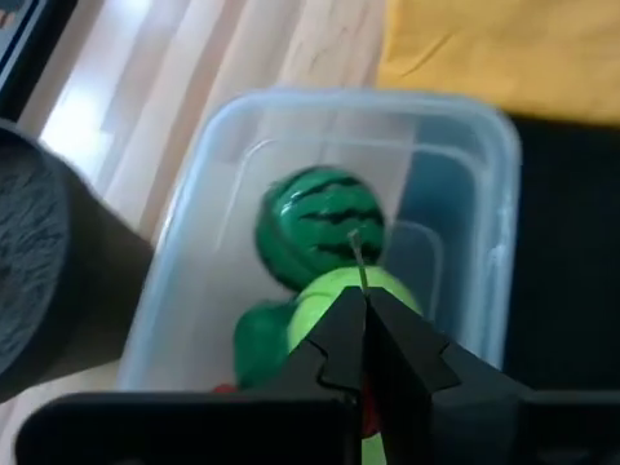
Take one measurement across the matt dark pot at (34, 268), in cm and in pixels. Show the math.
True size ≈ 10.0 cm
Opposite edges: (34, 142), (34, 385)
Apparent size = 385 − 142 = 243 px
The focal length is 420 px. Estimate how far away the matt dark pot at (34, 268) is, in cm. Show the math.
Depth = focal length × true size ÷ apparent size = 420 × 10.0 ÷ 243 = 17.3 cm
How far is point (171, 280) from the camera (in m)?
0.157
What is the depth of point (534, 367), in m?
0.192
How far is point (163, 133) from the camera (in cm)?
27.6
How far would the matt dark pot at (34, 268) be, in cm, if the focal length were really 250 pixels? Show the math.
Depth = focal length × true size ÷ apparent size = 250 × 10.0 ÷ 243 = 10.3 cm
